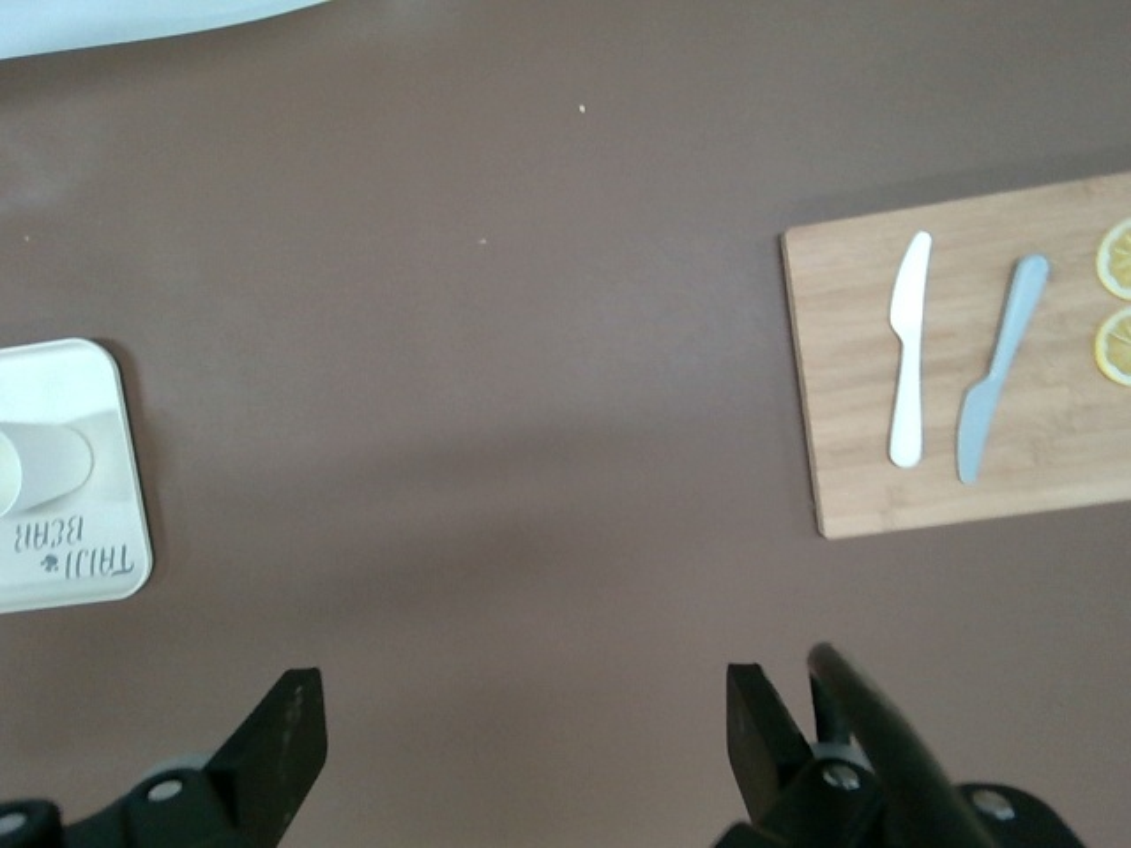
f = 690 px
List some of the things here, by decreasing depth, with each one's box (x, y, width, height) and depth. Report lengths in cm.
white tray: [0, 339, 152, 274]; 57.7 cm
white cup: [0, 422, 94, 96]; 51.5 cm
wooden cutting board: [783, 173, 348, 364]; 50.7 cm
white plastic knife: [889, 231, 44, 237]; 50.1 cm
light blue plastic knife: [956, 254, 94, 230]; 49.6 cm

